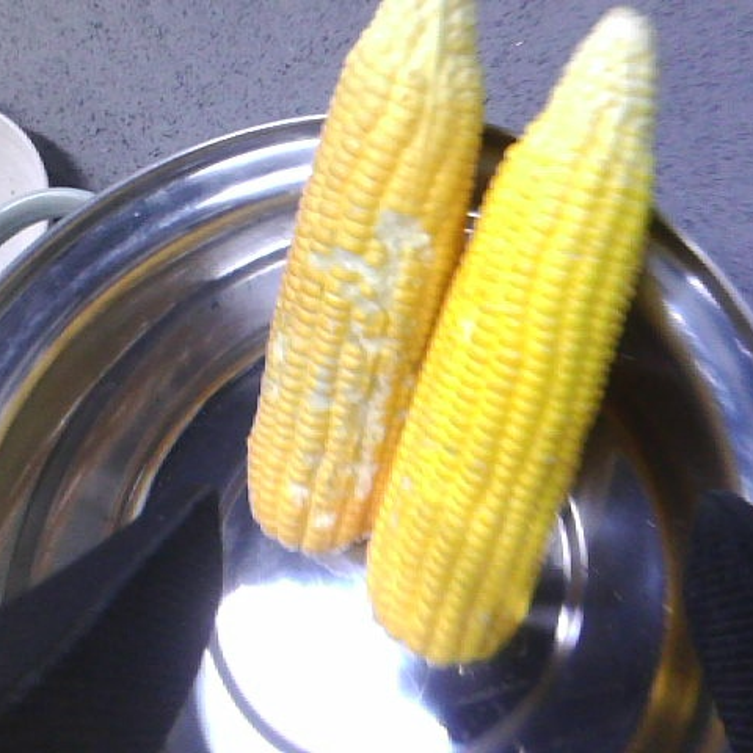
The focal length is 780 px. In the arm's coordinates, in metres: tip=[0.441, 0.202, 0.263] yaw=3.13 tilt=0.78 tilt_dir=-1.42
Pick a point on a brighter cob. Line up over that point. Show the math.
Brighter cob: pixel (526, 336)
Spot straight below the gripper: (513, 605)
Gap right in the picture ≈ 0.007 m
Gap up in the picture ≈ 0.057 m
Picture right, in the arm's axes = (cos(yaw), sin(yaw)) = (cos(3.13), sin(3.13)) = (-1.000, 0.012)
Picture up, in the arm's axes = (-sin(yaw), cos(yaw)) = (-0.012, -1.000)
Move = gap right · picture right + gap up · picture up = 0.007 · (-1.000, 0.012) + 0.057 · (-0.012, -1.000) = (-0.008, -0.057) m
New position = tip + move = (0.441, 0.202) + (-0.008, -0.057) = (0.433, 0.145) m
Distance to move = √((-0.008)² + (-0.057)²) = 0.058 m
Lined up already (within 0.02 m)? 0.058 ≥ 0.02, so no
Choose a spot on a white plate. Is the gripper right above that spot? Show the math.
White plate: pixel (7, 168)
Spot straight below the gripper: (513, 605)
Gap right in the picture ≈ -0.263 m
Gap up in the picture ≈ 0.219 m
Picture right, in the arm's axes = (cos(yaw), sin(yaw)) = (cos(3.13), sin(3.13)) = (-1.000, 0.012)
Picture up, in the arm's axes = (-sin(yaw), cos(yaw)) = (-0.012, -1.000)
Move = gap right · picture right + gap up · picture up = -0.263 · (-1.000, 0.012) + 0.219 · (-0.012, -1.000) = (0.260, -0.222) m
New position = tip + move = (0.441, 0.202) + (0.260, -0.222) = (0.701, -0.020) m
Distance to move = √(0.260² + (-0.222)²) = 0.342 m
Lined up (within 0.02 m)? 0.342 ≥ 0.02, so no
